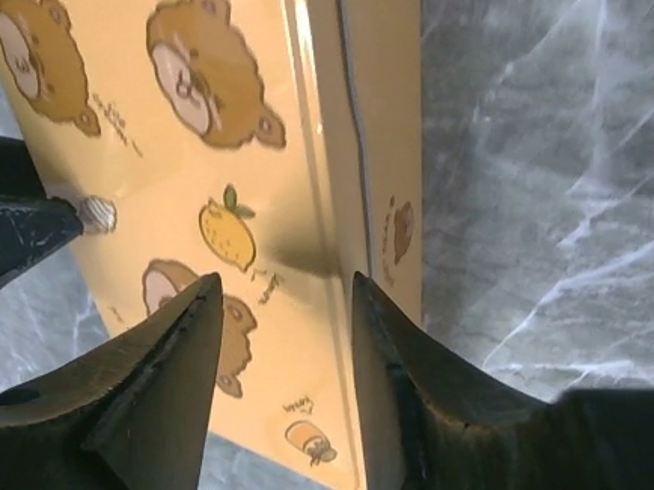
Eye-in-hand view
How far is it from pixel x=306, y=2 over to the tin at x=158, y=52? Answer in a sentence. Pixel x=306, y=2 and the tin at x=158, y=52 sit about 1.7 inches from each other.
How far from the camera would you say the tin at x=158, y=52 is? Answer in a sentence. The tin at x=158, y=52 has a depth from the camera of 5.4 inches.
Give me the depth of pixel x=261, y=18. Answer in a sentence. Seen from the camera, pixel x=261, y=18 lies at a depth of 4.6 inches.
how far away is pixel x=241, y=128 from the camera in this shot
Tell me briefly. Measured from the camera, pixel x=241, y=128 is 5.4 inches away.
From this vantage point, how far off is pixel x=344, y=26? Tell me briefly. Looking through the camera, pixel x=344, y=26 is about 4.9 inches away.
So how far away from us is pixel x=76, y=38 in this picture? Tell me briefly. The picture puts pixel x=76, y=38 at a depth of 5.8 inches.
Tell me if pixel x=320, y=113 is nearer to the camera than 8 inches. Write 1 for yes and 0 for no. 1
